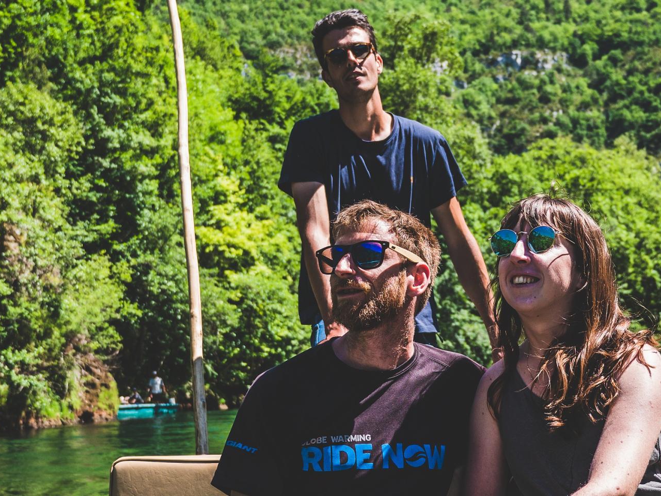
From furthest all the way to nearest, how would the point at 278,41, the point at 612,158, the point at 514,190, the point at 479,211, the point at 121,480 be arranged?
the point at 278,41
the point at 612,158
the point at 514,190
the point at 479,211
the point at 121,480

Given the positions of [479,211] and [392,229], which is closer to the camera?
[392,229]

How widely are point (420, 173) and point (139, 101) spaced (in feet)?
82.0

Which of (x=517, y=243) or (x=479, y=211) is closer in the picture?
(x=517, y=243)

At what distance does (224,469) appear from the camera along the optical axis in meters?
2.52

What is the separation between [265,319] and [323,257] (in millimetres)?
24614

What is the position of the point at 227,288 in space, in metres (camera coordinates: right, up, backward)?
(-3.17, -1.24, -28.14)

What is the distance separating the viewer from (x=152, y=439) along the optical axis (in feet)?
55.6

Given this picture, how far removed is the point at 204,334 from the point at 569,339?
2439 cm

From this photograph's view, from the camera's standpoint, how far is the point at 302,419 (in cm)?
257

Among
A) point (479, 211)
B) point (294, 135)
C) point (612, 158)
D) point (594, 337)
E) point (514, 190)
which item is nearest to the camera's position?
point (594, 337)

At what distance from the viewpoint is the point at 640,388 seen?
7.69 ft

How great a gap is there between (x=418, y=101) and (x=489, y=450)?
3164 cm

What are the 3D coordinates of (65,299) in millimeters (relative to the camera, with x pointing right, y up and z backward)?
(-6154, -1196, -21282)

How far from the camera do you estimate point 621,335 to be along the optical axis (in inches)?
97.9

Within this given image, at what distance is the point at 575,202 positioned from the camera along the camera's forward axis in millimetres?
2687

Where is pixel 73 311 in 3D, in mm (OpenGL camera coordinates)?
(-6039, -1497, -21466)

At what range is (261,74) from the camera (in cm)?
4366

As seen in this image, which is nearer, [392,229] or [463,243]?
[392,229]

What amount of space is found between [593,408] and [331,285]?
834 millimetres

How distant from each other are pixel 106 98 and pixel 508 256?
1003 inches

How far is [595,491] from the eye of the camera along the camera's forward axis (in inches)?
87.7

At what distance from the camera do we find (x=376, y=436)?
99.8 inches
